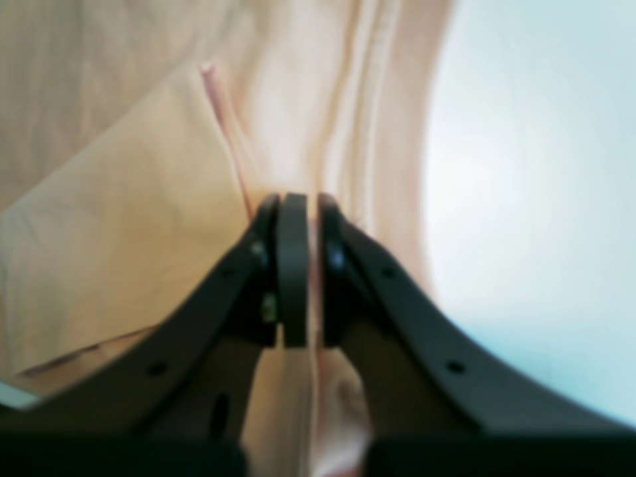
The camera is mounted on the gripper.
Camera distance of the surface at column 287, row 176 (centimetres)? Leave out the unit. 14.1
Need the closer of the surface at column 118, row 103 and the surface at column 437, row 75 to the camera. surface at column 437, row 75
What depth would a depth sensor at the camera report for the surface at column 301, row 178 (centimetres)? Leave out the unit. 14.0
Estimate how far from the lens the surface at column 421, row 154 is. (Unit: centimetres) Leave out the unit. 13.3
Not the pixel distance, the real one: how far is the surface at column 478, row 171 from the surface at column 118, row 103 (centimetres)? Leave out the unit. 16.5
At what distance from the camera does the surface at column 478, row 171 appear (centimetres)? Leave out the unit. 12.8
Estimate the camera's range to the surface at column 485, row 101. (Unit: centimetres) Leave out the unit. 12.9
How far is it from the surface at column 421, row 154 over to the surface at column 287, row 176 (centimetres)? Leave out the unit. 5.1
